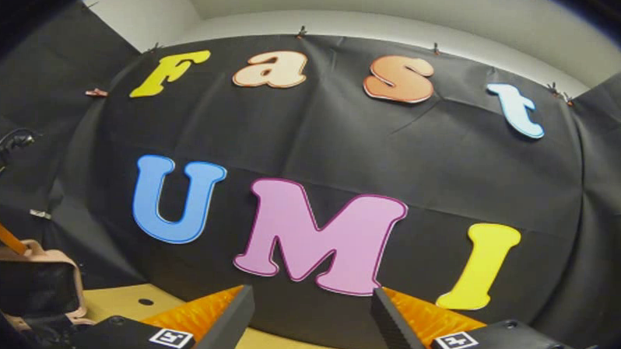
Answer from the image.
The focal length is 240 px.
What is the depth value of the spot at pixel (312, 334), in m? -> 0.495
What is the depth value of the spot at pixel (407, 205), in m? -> 0.515
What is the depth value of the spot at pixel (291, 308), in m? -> 0.516
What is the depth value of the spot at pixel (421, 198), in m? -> 0.513
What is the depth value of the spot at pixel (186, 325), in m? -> 0.072
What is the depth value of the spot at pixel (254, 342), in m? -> 0.524
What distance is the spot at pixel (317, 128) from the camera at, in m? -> 0.607
